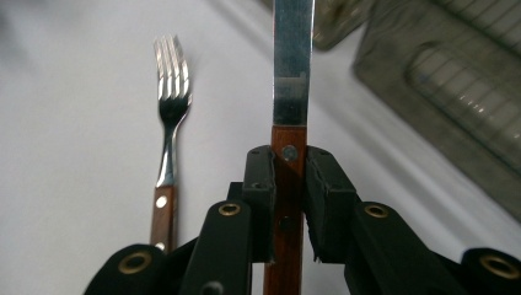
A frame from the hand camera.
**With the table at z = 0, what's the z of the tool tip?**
To bring its tips level with the table, the hand must descend 5 cm.

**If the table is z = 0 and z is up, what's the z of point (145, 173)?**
Measured up from the table, point (145, 173) is at 0 cm.

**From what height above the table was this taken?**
The camera is 16 cm above the table.

